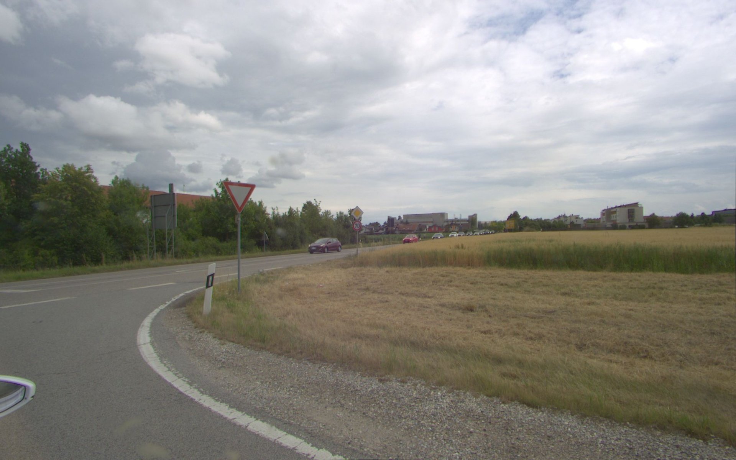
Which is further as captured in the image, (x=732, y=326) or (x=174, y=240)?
(x=174, y=240)

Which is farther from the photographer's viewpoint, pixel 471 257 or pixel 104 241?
pixel 104 241

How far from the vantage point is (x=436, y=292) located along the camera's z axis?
10.0 meters

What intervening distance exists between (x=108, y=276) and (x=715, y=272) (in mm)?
24324

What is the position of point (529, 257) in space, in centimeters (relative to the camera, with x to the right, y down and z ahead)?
(695, 86, 1628)

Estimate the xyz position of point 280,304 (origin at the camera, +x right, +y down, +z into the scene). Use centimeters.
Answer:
(-199, 148, 850)

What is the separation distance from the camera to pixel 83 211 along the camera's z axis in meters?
28.6

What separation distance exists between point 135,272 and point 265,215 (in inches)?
1198

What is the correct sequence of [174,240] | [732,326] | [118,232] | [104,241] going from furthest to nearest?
1. [174,240]
2. [118,232]
3. [104,241]
4. [732,326]

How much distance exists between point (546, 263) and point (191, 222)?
34.2 meters

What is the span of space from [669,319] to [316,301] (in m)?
7.08

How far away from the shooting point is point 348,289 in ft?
35.0

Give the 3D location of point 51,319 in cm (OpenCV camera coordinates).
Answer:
(-592, 149, 702)

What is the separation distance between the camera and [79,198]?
93.3 feet

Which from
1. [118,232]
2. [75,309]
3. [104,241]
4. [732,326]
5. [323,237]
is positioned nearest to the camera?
[732,326]

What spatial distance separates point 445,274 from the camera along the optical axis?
1377 centimetres

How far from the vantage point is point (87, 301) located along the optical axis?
9.04 m

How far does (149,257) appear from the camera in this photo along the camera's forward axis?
87.8ft

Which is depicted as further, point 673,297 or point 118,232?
point 118,232

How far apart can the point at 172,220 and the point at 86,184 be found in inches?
320

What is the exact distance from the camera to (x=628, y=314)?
23.6 feet

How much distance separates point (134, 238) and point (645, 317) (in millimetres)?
33138

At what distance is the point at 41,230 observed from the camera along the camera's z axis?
26.6 metres
